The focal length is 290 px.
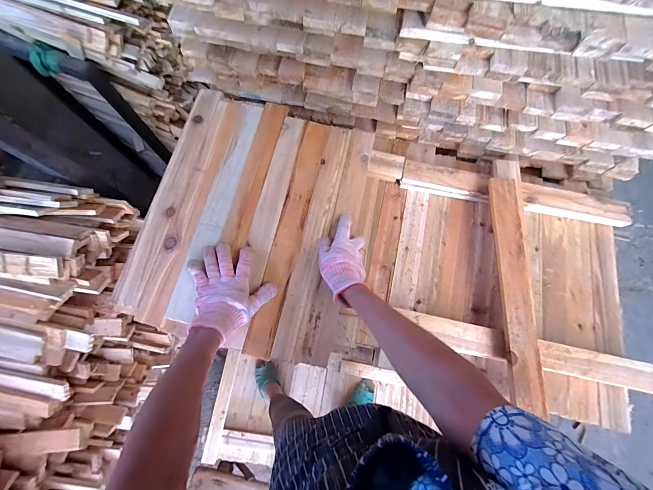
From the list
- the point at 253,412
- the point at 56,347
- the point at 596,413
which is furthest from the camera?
the point at 253,412

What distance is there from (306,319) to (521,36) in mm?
553

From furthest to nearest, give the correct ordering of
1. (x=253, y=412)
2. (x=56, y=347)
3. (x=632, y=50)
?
(x=253, y=412)
(x=56, y=347)
(x=632, y=50)

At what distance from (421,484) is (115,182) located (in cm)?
255.8

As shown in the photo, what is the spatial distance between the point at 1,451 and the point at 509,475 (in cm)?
114.1

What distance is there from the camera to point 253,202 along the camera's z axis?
1.951ft

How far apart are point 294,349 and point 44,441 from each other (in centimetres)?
81.5

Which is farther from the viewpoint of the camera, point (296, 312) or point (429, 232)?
point (429, 232)

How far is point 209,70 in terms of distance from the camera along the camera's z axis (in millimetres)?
612

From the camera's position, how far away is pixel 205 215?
22.88 inches

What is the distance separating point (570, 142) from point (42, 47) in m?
1.602

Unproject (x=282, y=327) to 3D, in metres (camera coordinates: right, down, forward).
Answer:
(-0.081, 0.153, 0.530)

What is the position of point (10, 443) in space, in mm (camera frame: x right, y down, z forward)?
(-814, 510, 739)

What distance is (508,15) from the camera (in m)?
0.396

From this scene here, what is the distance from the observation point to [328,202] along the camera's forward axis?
59.7cm

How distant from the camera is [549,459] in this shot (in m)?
0.223

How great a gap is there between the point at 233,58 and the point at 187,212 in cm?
32.2

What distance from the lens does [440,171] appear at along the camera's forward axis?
0.653 metres

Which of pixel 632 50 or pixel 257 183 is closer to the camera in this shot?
pixel 632 50

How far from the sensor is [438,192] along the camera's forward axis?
26.16 inches

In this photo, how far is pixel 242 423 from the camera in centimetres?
117.1

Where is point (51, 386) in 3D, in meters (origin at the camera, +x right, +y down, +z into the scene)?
(-0.714, 0.366, 0.744)

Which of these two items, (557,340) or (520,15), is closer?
(520,15)
